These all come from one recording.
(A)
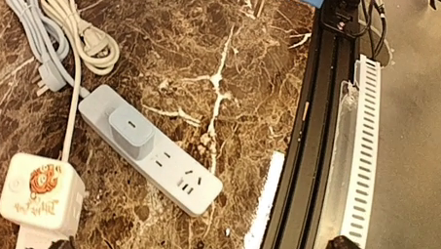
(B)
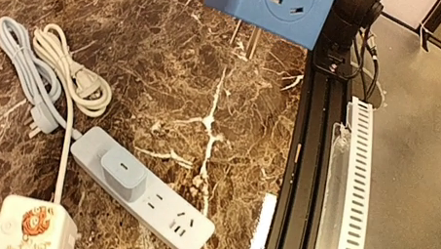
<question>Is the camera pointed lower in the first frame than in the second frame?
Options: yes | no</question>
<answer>yes</answer>
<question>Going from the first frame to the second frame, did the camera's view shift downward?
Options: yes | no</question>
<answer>no</answer>
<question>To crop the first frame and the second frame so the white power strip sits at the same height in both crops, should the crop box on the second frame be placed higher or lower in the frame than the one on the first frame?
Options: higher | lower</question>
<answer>lower</answer>
